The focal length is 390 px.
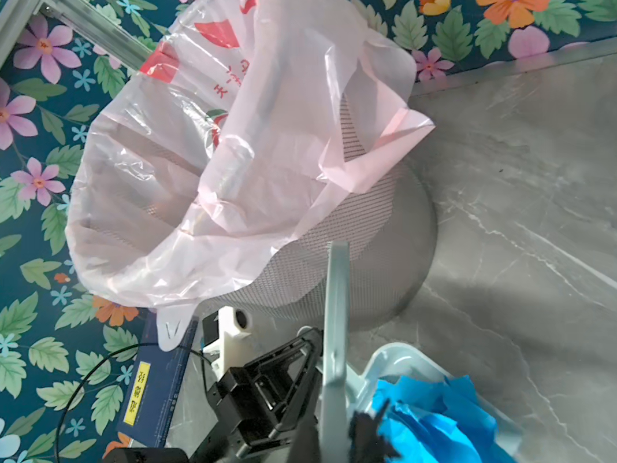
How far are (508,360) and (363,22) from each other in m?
0.296

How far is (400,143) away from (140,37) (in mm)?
606

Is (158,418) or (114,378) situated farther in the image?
(114,378)

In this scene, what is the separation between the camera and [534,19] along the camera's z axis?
0.407 m

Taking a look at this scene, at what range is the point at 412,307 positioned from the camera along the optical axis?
0.425m

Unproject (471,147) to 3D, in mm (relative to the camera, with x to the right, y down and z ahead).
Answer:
(191, -93, 442)

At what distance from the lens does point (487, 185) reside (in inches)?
16.27

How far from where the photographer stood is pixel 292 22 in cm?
22.8

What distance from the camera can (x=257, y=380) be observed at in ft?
1.183

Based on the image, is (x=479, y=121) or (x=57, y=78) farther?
(x=57, y=78)

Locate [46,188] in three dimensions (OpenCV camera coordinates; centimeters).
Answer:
(-42.7, -6.7, 65.1)

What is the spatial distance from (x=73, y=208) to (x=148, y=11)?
1.304 ft

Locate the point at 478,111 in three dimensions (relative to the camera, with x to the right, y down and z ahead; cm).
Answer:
(20.5, -13.5, 45.2)

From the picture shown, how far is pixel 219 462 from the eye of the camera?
1.163ft

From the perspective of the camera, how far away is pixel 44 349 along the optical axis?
2.182 ft

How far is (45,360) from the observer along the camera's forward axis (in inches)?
26.29

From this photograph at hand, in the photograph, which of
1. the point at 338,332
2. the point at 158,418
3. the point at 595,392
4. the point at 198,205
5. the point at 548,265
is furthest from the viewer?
the point at 158,418

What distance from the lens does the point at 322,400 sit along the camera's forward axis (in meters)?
0.096

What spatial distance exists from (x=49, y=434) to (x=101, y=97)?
0.544 m

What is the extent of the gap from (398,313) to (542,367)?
0.478ft

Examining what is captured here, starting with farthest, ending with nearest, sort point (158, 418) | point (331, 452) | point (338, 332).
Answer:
point (158, 418) → point (338, 332) → point (331, 452)

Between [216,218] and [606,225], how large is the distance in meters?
0.331

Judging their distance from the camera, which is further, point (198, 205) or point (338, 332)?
point (198, 205)
